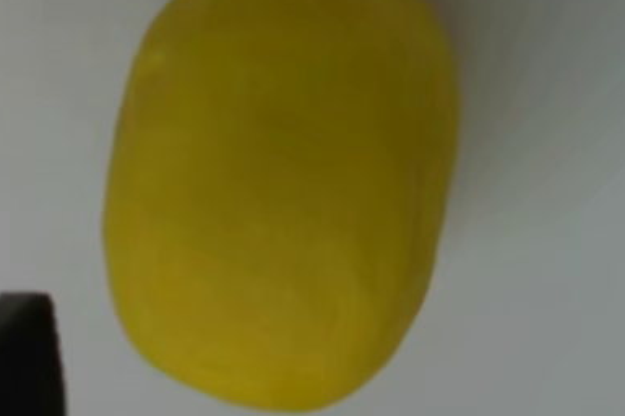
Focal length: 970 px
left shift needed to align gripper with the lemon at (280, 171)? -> Yep.
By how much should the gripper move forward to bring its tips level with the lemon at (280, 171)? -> ~0.03 meters.
